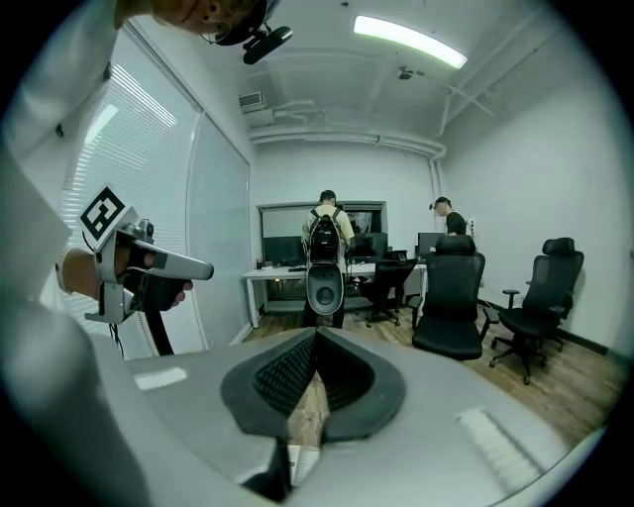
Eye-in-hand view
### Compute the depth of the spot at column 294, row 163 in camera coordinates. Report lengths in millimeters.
around 2375 mm

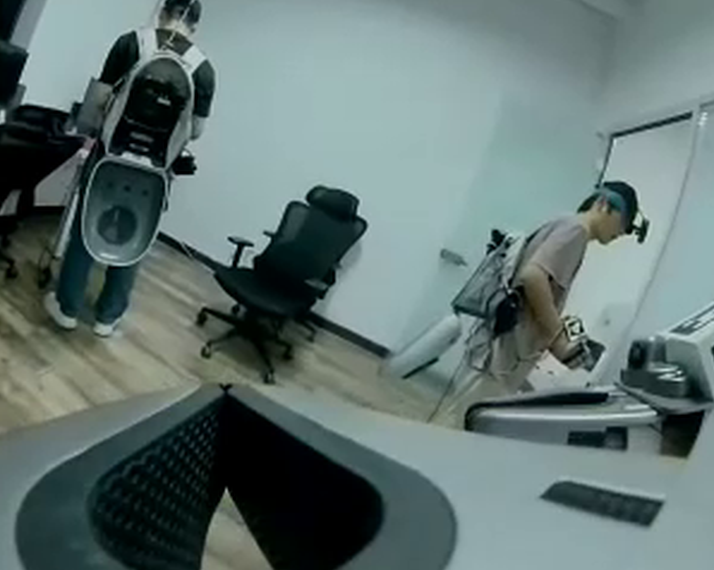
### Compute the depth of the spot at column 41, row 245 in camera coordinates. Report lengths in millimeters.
around 1831 mm

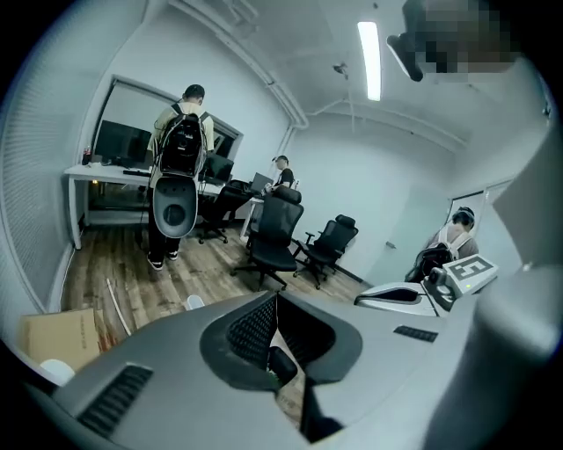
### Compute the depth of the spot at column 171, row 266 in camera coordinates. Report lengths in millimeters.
around 1118 mm

